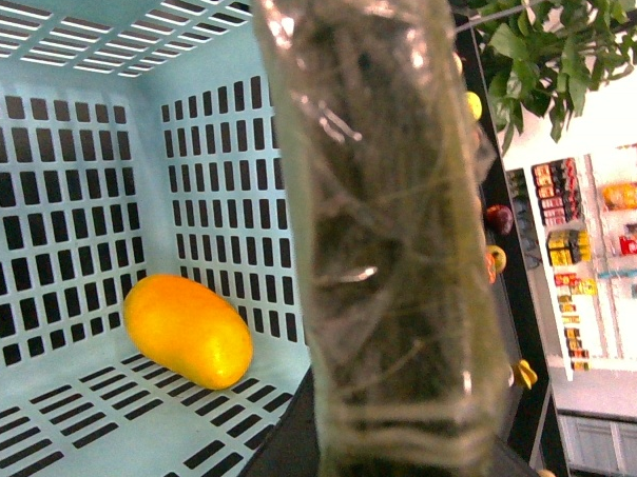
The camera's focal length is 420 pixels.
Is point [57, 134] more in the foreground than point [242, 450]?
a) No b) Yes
a) No
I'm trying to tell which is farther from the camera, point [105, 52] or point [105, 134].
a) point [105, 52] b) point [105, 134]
b) point [105, 134]
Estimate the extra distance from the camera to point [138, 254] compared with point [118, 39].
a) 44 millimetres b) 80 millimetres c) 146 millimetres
b) 80 millimetres
